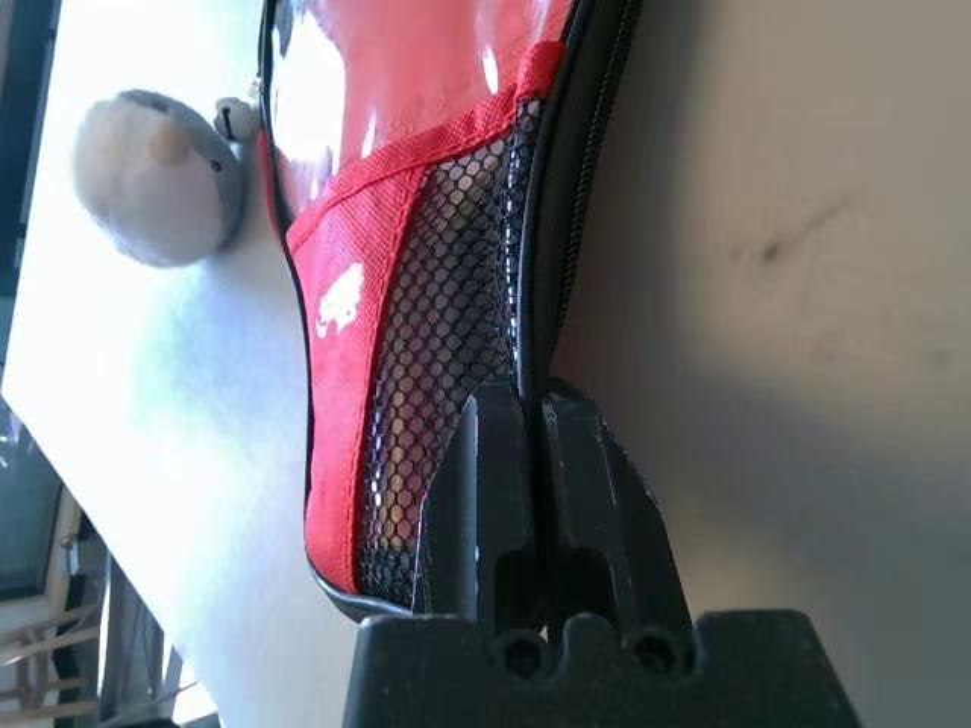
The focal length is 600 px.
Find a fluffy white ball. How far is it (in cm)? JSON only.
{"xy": [158, 173], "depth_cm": 25.0}
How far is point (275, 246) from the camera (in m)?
0.259
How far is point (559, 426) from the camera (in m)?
0.101
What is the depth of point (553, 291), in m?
0.123
